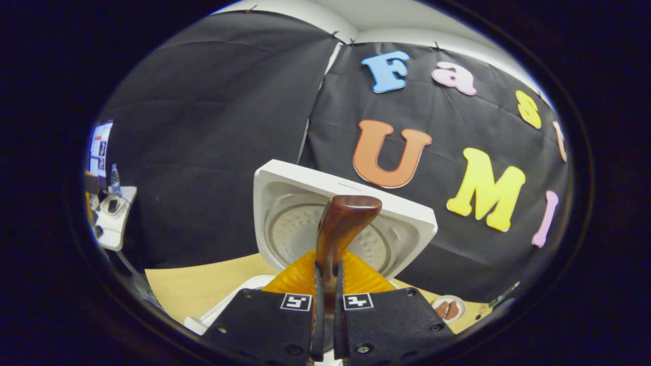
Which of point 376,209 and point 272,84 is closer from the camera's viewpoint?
point 376,209

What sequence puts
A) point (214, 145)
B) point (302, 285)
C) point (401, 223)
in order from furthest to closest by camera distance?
point (214, 145) > point (401, 223) > point (302, 285)

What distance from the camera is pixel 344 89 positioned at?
0.721 metres

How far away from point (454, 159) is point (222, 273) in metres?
0.917

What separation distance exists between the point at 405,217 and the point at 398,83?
0.773 m

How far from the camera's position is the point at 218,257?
30.22 inches

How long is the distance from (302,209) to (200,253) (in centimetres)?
99.9

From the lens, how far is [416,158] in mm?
582

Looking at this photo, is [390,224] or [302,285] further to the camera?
[390,224]

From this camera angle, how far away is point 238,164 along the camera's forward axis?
0.663 metres

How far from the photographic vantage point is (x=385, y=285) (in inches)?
3.13

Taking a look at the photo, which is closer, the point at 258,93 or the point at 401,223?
the point at 401,223

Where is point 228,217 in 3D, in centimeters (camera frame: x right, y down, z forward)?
(-50.4, 18.3, 72.0)

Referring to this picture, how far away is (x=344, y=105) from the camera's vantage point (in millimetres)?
717

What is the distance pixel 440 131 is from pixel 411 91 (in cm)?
26.1

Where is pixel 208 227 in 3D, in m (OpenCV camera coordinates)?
(-0.663, 0.265, 0.717)

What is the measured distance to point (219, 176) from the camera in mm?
678

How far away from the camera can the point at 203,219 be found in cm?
69.5

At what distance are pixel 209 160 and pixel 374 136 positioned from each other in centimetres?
79.2

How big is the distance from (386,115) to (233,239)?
1.038m

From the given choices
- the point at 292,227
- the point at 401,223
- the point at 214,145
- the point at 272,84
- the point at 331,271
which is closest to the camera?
the point at 331,271

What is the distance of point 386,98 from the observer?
0.618 metres

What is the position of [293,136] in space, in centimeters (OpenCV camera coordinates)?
(-15.8, -26.6, 73.8)
